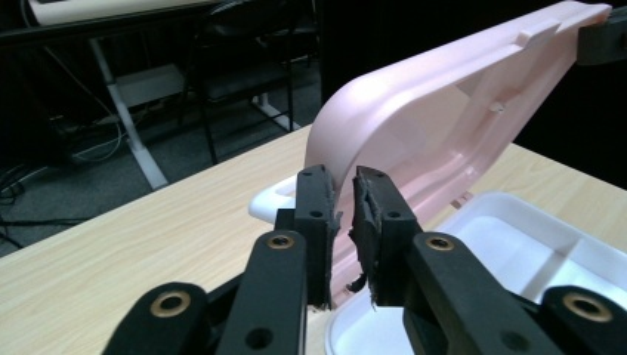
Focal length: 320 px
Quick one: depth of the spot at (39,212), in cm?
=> About 138.5cm.
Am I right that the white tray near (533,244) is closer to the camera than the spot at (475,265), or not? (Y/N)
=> N.
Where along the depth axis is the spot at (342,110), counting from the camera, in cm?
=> About 11.4cm.
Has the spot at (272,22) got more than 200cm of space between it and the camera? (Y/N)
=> N.
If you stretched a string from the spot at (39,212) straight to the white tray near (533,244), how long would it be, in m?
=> About 1.775m.
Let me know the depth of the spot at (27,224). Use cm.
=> About 132.8cm.
